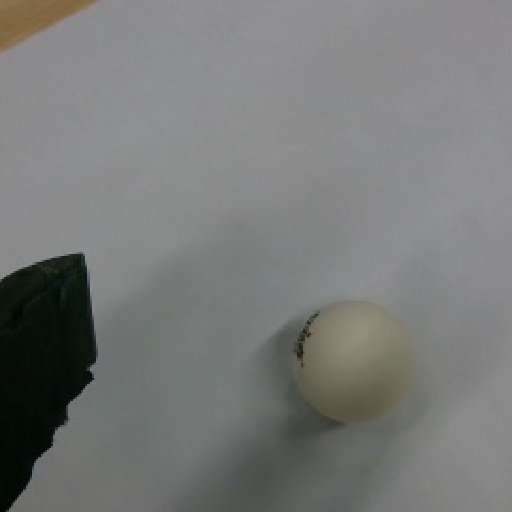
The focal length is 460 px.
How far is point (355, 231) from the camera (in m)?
0.198
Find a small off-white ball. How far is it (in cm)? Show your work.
Pixel: (353, 359)
Opposite edges: (353, 301), (353, 423)
Size in pixels = 423 − 301 = 122 px
True size ≈ 3.8 cm
Distance from the camera = focal length × true size / size in pixels = 460 × 3.8 / 122 = 14.3 cm
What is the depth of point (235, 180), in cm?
20.9
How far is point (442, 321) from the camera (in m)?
0.180
